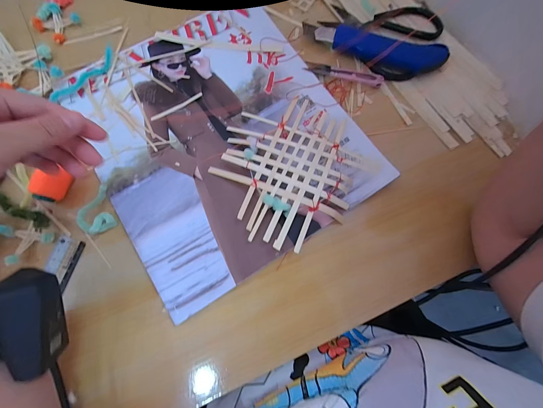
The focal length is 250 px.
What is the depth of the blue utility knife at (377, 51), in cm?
32.3
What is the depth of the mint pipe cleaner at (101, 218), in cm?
26.7
